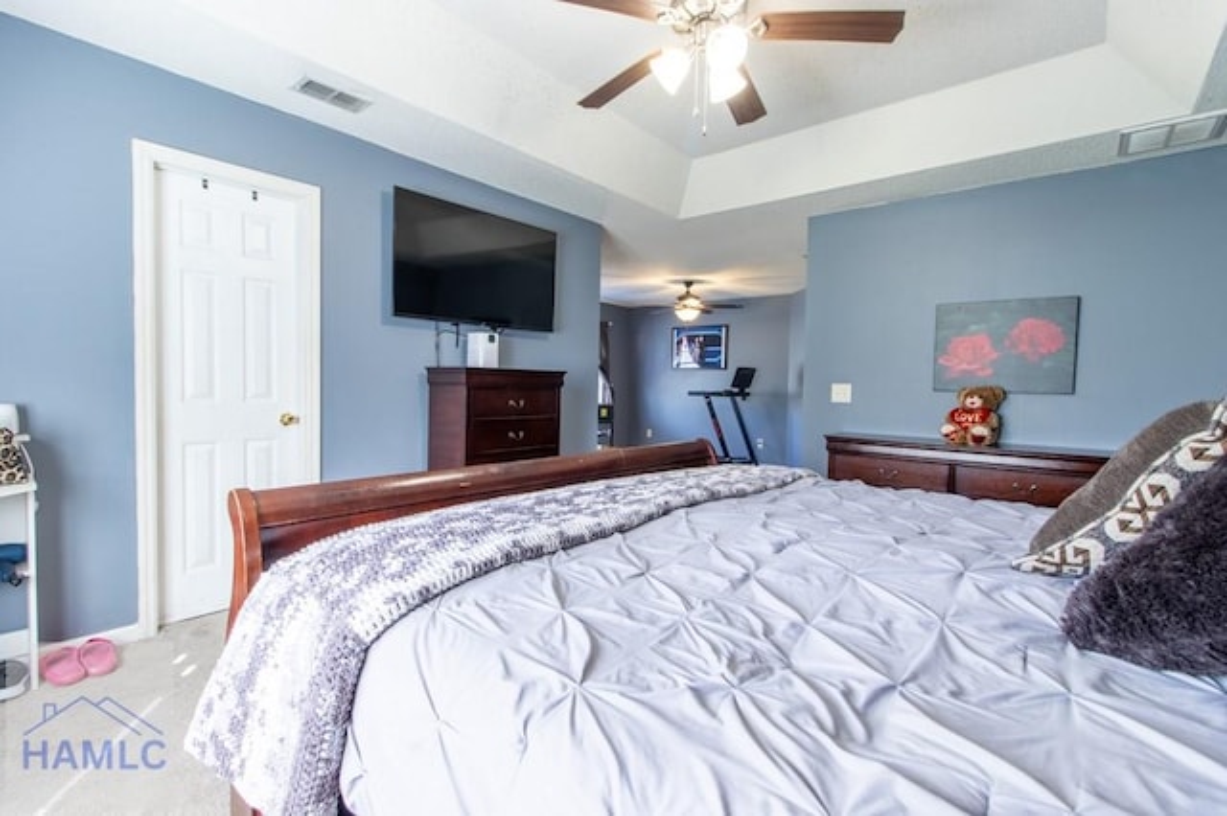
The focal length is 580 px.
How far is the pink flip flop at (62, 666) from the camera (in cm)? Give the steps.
Edges: (38, 668), (84, 668)
Real size ≈ 17.0 cm
Size in pixels = 84 − 38 = 46 px
Distance = focal length × real size ÷ size in pixels = 580 × 17.0 ÷ 46 = 214.3 cm
